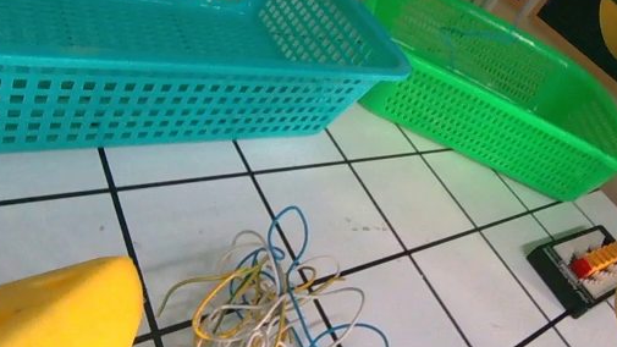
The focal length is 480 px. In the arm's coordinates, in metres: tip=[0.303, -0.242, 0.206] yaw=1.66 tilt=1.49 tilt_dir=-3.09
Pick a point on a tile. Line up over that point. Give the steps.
Tile: at (417, 204)
Going straight down, the gripper lands: below the picture
Error right in the picture ≈ 0.144 m
Error up in the picture ≈ 0.270 m
Picture right, in the arm's axes = (cos(yaw), sin(yaw)) = (cos(1.66), sin(1.66)) = (-0.089, 0.996)
Picture up, in the arm's axes = (-sin(yaw), cos(yaw)) = (-0.996, -0.089)
Move = error right × picture right + error up × picture up = 0.144 × (-0.089, 0.996) + 0.270 × (-0.996, -0.089) = (-0.282, 0.119) m
Target = tip + move = (0.303, -0.242) + (-0.282, 0.119) = (0.021, -0.123) m
Length of the move = √((-0.282)² + 0.119²) = 0.306 m
Already lined up (within 0.02 m)? 0.306 ≥ 0.02, so no
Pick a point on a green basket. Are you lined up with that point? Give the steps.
Green basket: at (492, 94)
Going straight down, the gripper lands: below the picture
Error right in the picture ≈ 0.174 m
Error up in the picture ≈ 0.342 m
Picture right, in the arm's axes = (cos(yaw), sin(yaw)) = (cos(1.66), sin(1.66)) = (-0.089, 0.996)
Picture up, in the arm's axes = (-sin(yaw), cos(yaw)) = (-0.996, -0.089)
Move = error right × picture right + error up × picture up = 0.174 × (-0.089, 0.996) + 0.342 × (-0.996, -0.089) = (-0.356, 0.143) m
Target = tip + move = (0.303, -0.242) + (-0.356, 0.143) = (-0.053, -0.099) m
Length of the move = √((-0.356)² + 0.143²) = 0.384 m
Lined up (within 0.02 m)? 0.384 ≥ 0.02, so no
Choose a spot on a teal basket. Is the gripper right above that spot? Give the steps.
Teal basket: at (150, 15)
Going straight down, the gripper lands: below the picture
Error right in the picture ≈ -0.150 m
Error up in the picture ≈ 0.380 m
Picture right, in the arm's axes = (cos(yaw), sin(yaw)) = (cos(1.66), sin(1.66)) = (-0.089, 0.996)
Picture up, in the arm's axes = (-sin(yaw), cos(yaw)) = (-0.996, -0.089)
Move = error right × picture right + error up × picture up = -0.150 × (-0.089, 0.996) + 0.380 × (-0.996, -0.089) = (-0.365, -0.183) m
Target = tip + move = (0.303, -0.242) + (-0.365, -0.183) = (-0.062, -0.425) m
Length of the move = √((-0.365)² + (-0.183)²) = 0.408 m
Lined up (within 0.02 m)? 0.408 ≥ 0.02, so no
